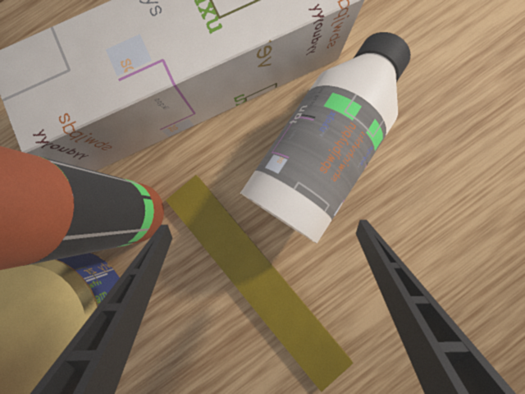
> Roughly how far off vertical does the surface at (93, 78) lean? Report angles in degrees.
about 90°
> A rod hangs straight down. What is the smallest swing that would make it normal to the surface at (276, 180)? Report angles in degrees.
about 25°
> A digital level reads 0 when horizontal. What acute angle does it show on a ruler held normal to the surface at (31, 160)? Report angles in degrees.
about 3°
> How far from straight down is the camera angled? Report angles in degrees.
about 5°
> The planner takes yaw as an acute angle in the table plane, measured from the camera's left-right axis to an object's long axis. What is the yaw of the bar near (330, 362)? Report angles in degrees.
about 50°
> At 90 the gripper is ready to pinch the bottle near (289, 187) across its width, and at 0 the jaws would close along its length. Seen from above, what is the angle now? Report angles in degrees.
about 55°
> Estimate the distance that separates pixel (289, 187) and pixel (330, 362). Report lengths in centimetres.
about 11.9 centimetres
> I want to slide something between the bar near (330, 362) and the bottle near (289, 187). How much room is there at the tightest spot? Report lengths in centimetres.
about 1.8 centimetres
